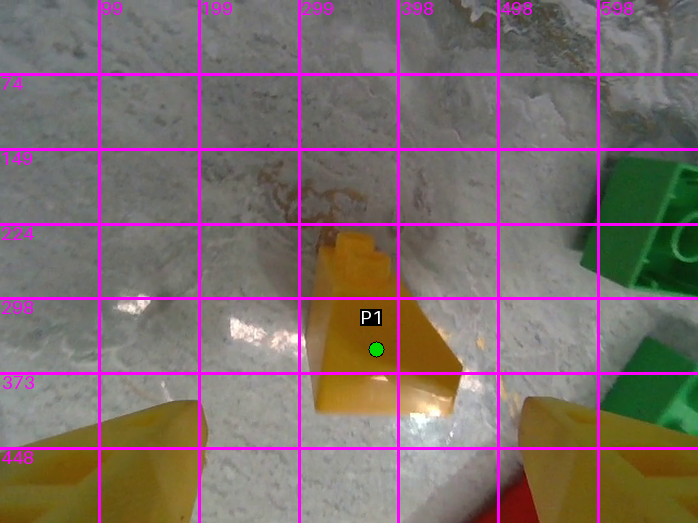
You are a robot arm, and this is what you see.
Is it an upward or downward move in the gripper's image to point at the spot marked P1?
up
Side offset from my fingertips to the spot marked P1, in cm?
right: 0.3
